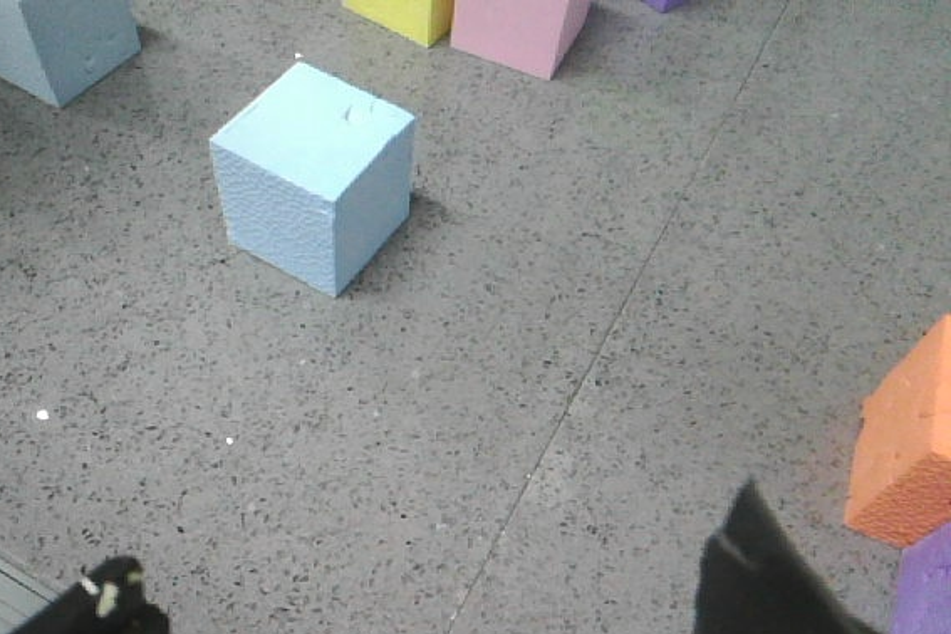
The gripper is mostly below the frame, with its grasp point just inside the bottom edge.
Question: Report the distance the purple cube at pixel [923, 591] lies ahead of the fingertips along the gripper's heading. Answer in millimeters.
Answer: Roughly 143mm.

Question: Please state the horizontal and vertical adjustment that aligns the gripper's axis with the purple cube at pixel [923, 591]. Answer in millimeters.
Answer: 170mm right, then 94mm down.

